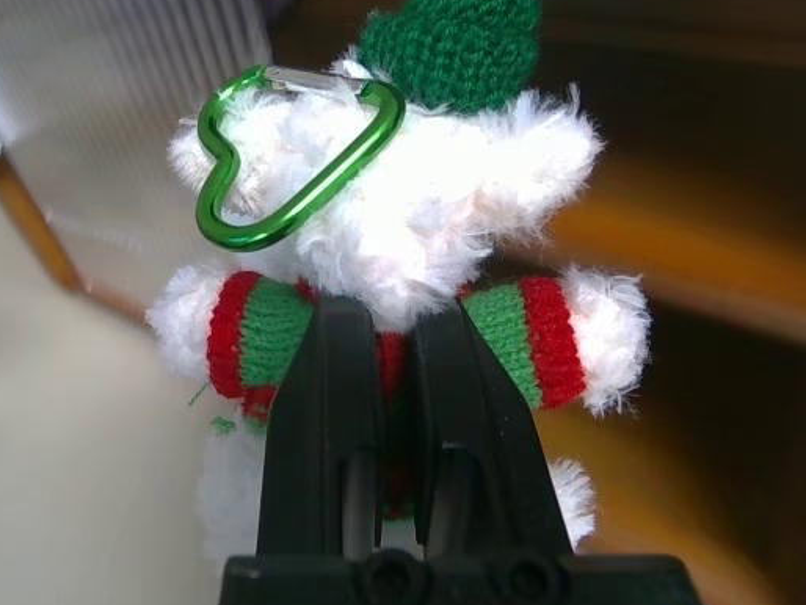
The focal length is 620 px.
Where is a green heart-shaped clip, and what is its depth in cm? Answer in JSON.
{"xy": [250, 237], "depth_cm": 9.8}
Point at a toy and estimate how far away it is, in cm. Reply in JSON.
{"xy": [486, 154], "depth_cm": 10.2}
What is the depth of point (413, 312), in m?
0.096
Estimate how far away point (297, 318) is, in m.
0.101
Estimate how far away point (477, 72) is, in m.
0.099
